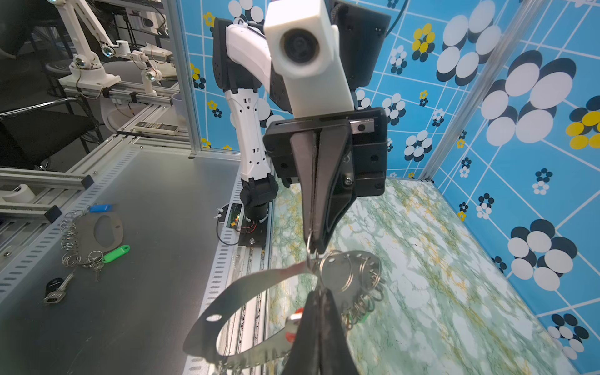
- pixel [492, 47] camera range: 72 cm
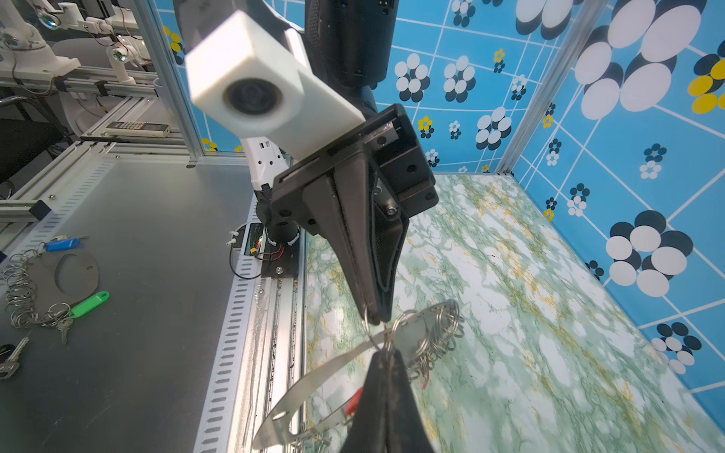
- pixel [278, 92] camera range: 10 cm
